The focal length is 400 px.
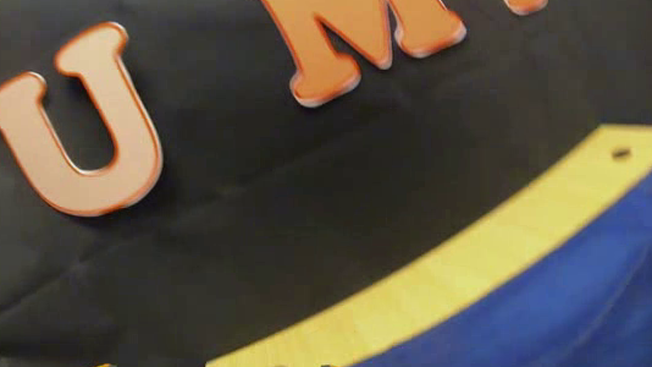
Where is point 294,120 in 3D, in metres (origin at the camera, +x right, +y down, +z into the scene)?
(-0.047, -0.114, 0.618)

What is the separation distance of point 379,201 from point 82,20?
61.3cm

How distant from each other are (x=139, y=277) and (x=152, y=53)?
437 millimetres

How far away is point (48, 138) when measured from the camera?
0.507m

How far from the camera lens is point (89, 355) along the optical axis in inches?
22.97

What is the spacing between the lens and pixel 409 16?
2.101 ft

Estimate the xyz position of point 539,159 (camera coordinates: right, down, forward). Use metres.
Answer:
(0.528, -0.071, 0.851)

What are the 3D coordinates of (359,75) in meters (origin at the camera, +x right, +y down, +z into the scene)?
(0.063, -0.200, 0.625)

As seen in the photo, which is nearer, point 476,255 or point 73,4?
point 73,4

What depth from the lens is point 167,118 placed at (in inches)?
21.98

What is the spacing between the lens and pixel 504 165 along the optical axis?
0.794 m

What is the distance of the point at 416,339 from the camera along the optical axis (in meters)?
0.548

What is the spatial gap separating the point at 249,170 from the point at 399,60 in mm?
350

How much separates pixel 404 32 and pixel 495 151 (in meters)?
0.334

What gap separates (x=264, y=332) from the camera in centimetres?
70.5

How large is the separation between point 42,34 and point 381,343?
79.8 centimetres

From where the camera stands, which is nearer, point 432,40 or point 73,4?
point 73,4

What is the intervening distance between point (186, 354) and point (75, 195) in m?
0.412

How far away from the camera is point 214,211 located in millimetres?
625

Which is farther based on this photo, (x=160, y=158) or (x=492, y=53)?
(x=492, y=53)

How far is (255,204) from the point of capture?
64.2cm
